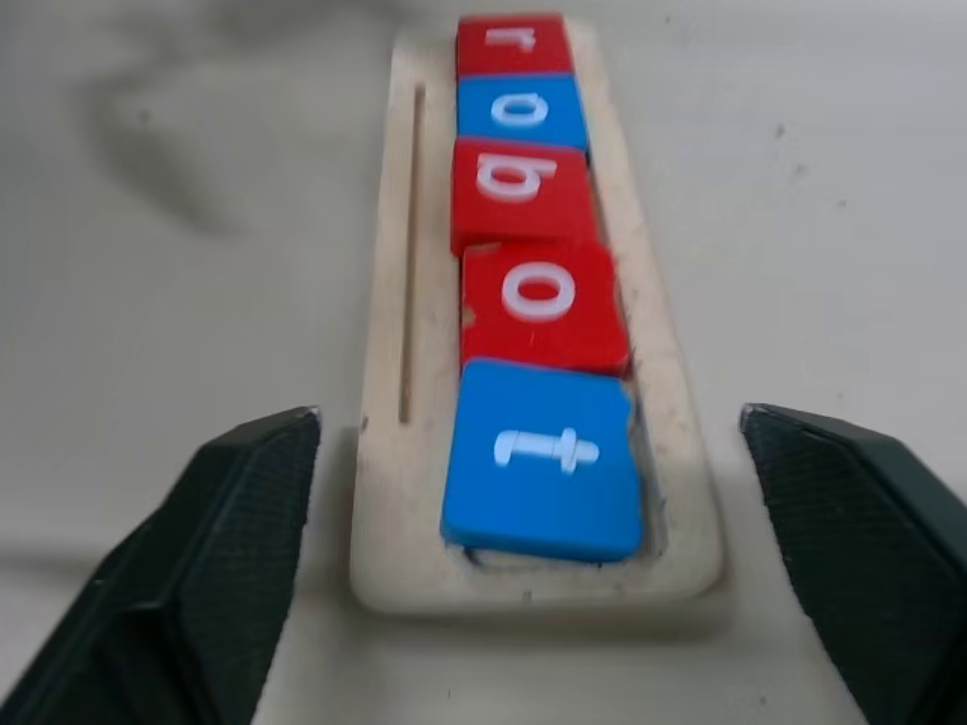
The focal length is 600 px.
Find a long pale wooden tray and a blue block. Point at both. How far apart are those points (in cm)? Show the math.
Long pale wooden tray: at (404, 570), depth ≈ 9.5 cm
Blue block: at (541, 476), depth ≈ 9.1 cm
Offset in the image plane ≈ 2.7 cm
Depth offset = 9.5 − 9.1 = 0.4 cm
Total distance = √(offset in the image plane² + depth offset²) = √(2.7² + 0.4²) = 2.7 cm
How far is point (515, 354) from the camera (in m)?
0.106
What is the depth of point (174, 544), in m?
0.061
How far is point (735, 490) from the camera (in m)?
0.101
